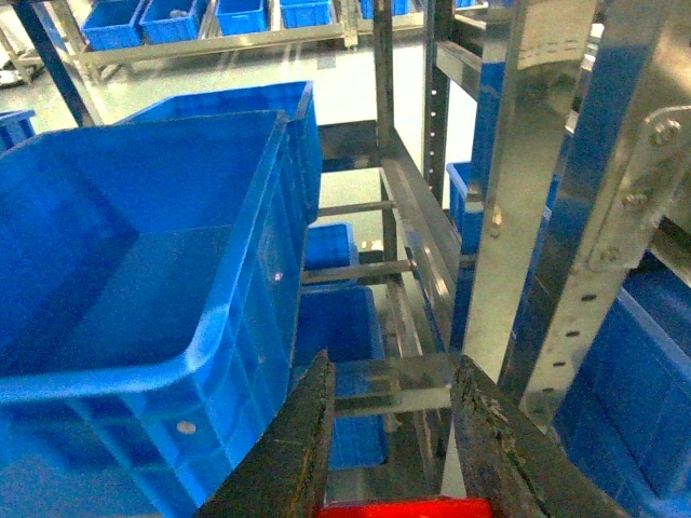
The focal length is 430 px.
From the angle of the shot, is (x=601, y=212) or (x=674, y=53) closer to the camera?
(x=674, y=53)

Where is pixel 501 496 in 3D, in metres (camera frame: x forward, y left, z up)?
(0.073, -0.025, -0.038)

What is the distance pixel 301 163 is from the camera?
610 mm

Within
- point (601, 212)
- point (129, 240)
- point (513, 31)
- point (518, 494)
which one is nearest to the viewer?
point (518, 494)

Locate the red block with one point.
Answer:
(405, 507)

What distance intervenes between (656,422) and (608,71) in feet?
1.237

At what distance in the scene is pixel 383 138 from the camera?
971 mm

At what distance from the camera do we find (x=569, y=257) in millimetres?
331

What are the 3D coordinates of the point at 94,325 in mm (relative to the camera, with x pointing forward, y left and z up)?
(497, 299, -65)

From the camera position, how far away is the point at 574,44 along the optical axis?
0.642 ft

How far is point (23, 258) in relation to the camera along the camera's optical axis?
504 millimetres

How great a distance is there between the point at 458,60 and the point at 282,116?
362 mm

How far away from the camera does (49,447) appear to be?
22.6 centimetres

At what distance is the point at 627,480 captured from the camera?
1.594 ft

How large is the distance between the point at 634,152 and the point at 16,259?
60.8 centimetres

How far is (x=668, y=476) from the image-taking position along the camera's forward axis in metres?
0.442

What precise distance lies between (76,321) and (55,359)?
6.1 centimetres

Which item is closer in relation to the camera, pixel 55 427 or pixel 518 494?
pixel 518 494
